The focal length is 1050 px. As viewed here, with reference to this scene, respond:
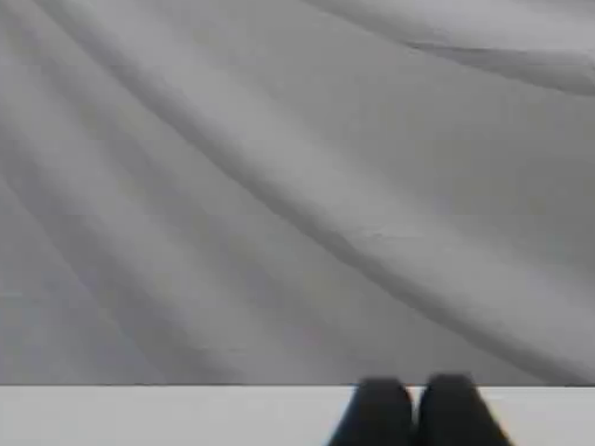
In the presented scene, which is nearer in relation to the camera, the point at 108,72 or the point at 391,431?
the point at 391,431

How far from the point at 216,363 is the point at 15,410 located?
0.59 meters

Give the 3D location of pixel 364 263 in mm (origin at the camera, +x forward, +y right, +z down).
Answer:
(1264, 80, 49)

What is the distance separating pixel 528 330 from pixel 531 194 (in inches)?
7.18

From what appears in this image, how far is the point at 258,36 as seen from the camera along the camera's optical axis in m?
1.18

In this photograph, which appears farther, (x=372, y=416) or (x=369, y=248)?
(x=369, y=248)

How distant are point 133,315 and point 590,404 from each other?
71.9cm

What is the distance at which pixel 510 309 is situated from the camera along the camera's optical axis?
1.27m

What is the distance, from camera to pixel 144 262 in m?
1.27

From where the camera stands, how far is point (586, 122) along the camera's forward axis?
1168mm

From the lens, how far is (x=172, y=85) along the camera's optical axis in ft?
3.97

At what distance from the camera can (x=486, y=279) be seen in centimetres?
126.3

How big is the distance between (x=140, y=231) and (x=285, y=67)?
264mm

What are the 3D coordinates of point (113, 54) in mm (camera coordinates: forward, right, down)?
(1204, -204, -189)

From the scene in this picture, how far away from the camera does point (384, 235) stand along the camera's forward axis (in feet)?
4.08

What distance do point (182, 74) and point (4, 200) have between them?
25.8 cm

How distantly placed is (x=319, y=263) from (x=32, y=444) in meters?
0.63

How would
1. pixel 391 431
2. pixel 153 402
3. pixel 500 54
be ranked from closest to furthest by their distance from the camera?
pixel 391 431
pixel 153 402
pixel 500 54

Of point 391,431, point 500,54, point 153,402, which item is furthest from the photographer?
point 500,54

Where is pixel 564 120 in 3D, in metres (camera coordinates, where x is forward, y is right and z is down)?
(1.170, 0.302, -0.116)

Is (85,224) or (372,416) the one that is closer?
(372,416)

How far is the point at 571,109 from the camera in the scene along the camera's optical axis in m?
1.16

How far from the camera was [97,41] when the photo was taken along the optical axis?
120.3 centimetres
